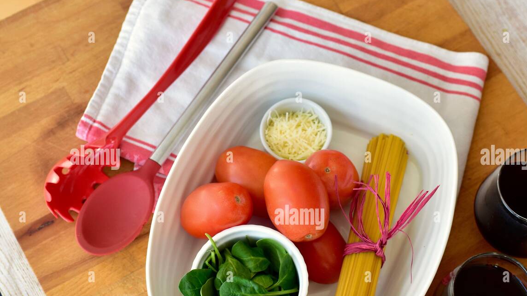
Q1. Figure out the length of the red silicone spoon @ (137, 187).
A1. 29.5 cm

Q2. What distance separates the bundle of dry spaghetti from the camera?
A2. 70.9 cm

